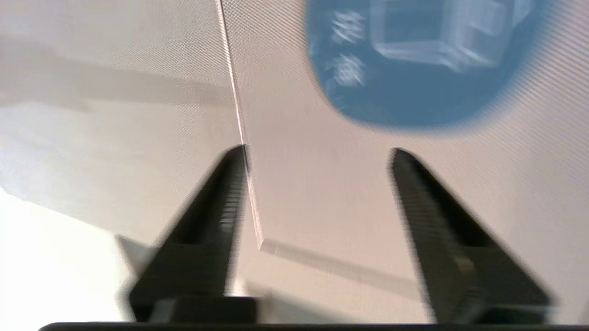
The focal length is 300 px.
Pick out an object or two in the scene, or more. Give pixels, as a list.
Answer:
- blue sticker (414, 59)

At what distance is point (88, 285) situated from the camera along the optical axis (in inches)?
24.57

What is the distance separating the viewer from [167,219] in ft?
0.865

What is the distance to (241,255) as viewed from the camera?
0.826 feet
